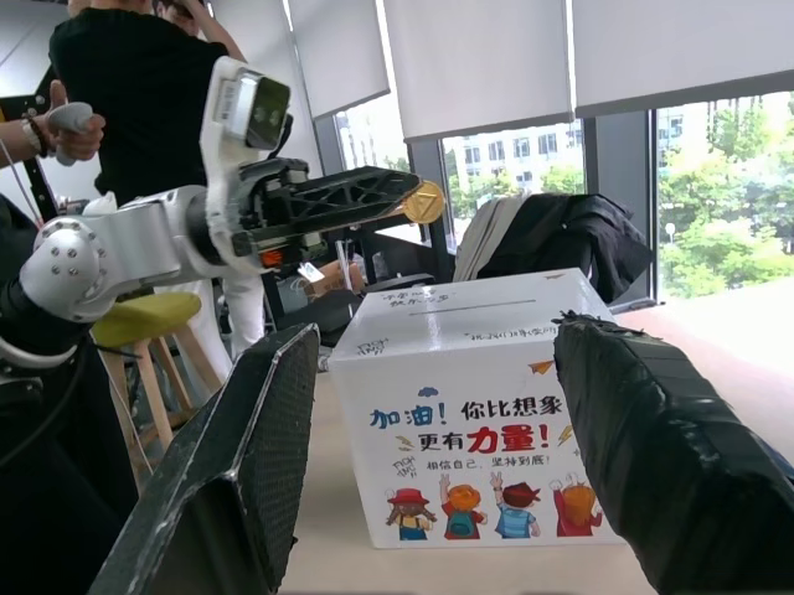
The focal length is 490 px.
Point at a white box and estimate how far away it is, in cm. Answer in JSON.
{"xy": [444, 374], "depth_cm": 28.4}
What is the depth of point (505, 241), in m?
1.003
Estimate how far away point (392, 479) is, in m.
0.314
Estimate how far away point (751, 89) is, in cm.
67.7
